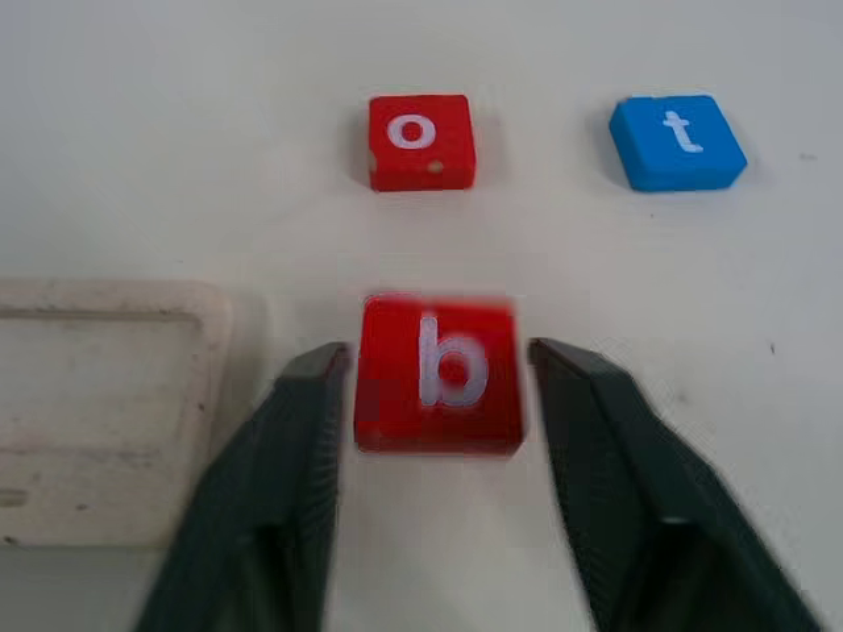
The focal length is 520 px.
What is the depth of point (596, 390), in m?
0.074
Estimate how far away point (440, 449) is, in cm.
9.9
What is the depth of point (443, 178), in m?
0.154
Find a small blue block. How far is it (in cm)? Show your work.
Position in the image: (677, 145)
Opposite edges: (617, 145), (737, 141)
Apparent size = sqrt((737 - 617)^2 + (145 - 141)^2) = 120 px
Physical size ≈ 3.4 cm
Distance = focal length * physical size / apparent size = 520 * 3.4 / 120 = 14.7 cm
